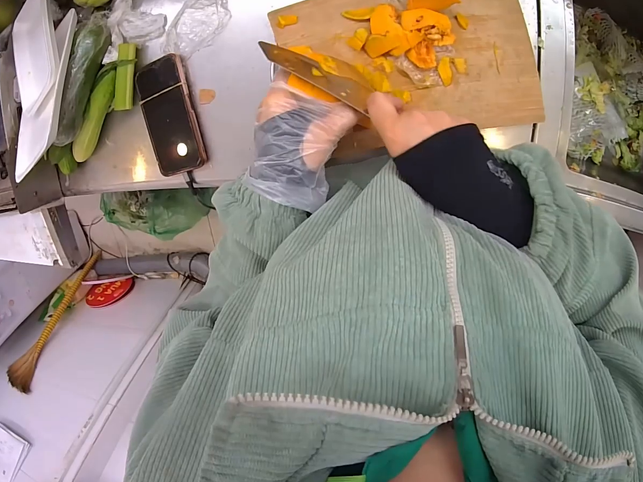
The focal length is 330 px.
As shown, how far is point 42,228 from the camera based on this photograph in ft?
1.482

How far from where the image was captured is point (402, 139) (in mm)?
248

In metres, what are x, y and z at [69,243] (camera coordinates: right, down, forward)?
(-0.479, -0.009, 0.499)

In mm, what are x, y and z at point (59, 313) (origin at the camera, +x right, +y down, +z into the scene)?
(-1333, 328, 1267)

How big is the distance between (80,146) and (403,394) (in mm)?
526

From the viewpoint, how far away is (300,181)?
28.3cm

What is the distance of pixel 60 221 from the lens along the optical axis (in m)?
0.469

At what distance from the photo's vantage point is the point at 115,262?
158.6 cm

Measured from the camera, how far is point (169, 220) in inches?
49.09

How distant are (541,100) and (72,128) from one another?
606mm

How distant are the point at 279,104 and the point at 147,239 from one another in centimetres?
157.9

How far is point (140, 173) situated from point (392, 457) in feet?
1.570

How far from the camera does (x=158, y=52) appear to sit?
1.171 feet

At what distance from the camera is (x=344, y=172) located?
36.3 centimetres

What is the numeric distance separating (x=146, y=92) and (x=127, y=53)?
16.6 centimetres

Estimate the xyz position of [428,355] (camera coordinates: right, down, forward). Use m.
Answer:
(0.056, 0.058, 0.157)

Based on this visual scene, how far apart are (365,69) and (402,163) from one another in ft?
0.484

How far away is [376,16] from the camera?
30.1cm
